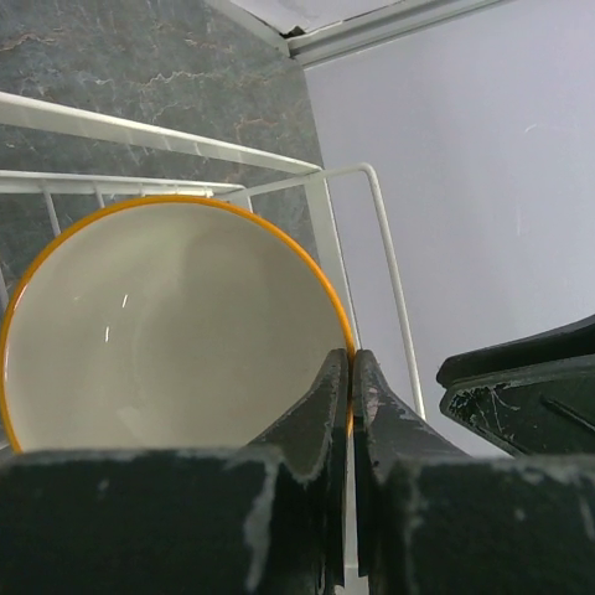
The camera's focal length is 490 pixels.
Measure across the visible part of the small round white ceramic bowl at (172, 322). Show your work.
Physical size: about 9.8 cm
Edge pixels: (3, 325), (345, 318)
Apparent size = sqrt((345 - 3)^2 + (325 - 318)^2) = 342 px
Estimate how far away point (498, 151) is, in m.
0.60
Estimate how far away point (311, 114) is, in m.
0.60
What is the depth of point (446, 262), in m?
0.64
